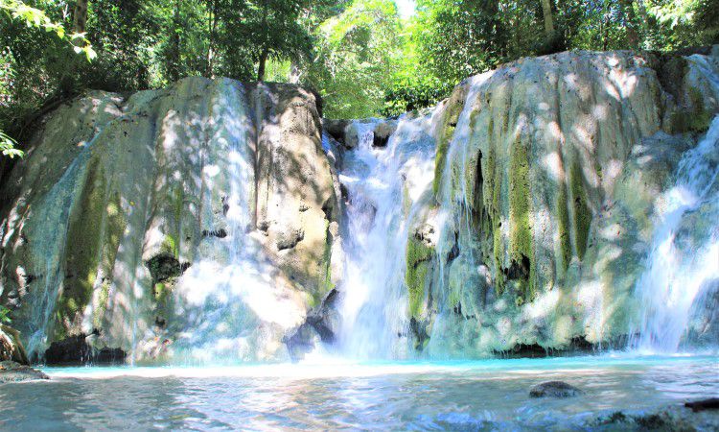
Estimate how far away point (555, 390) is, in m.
3.688
